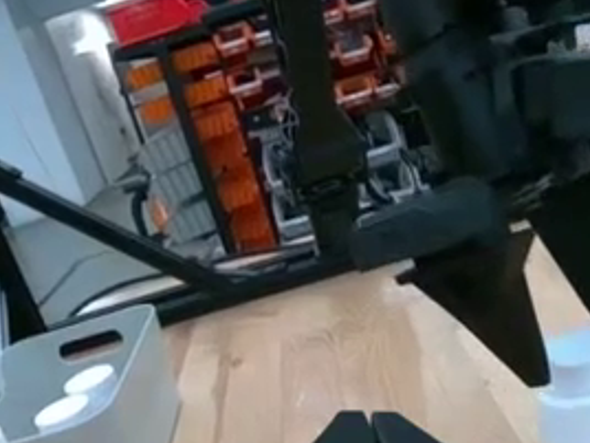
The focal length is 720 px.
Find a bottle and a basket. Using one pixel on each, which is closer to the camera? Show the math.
Bottle: at (582, 400), depth ≈ 34.0 cm
Basket: at (155, 14), depth ≈ 262.1 cm
Compare the depths: 34.0 < 262.1
Closer to the camera: bottle
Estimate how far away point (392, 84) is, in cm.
257.5
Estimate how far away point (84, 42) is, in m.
5.277
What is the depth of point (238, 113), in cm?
292.7
